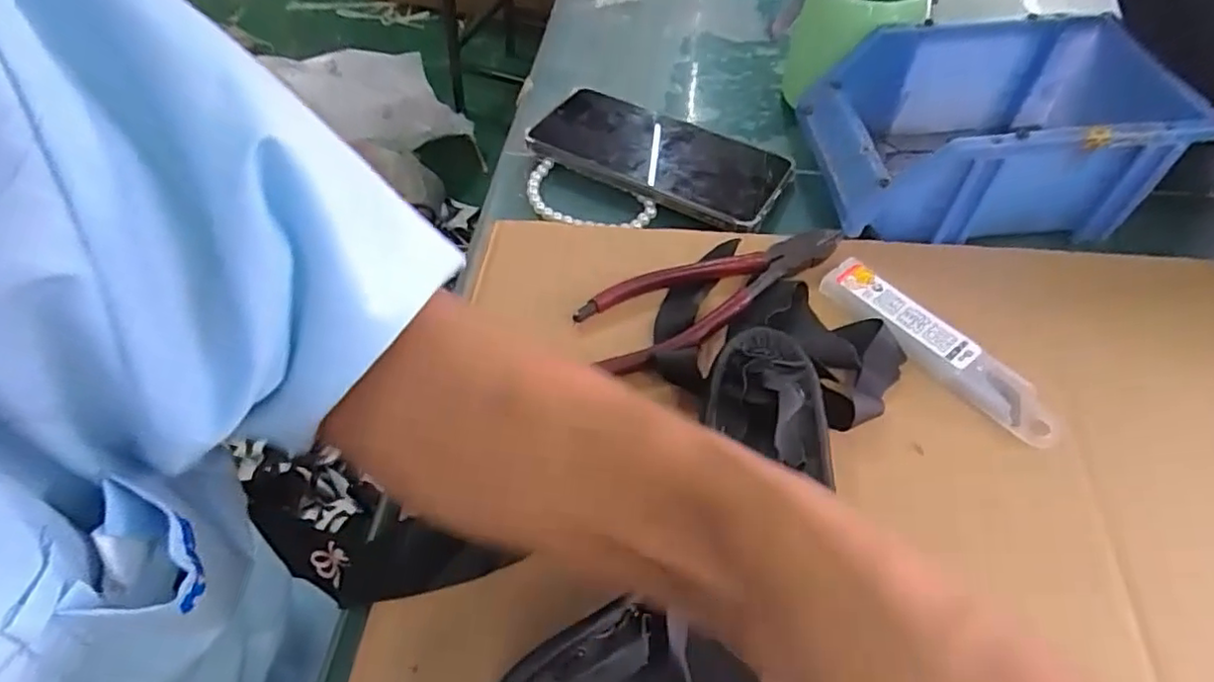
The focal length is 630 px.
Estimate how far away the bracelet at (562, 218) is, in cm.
39.3
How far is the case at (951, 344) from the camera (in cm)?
30.9
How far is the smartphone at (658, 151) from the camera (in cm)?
40.7
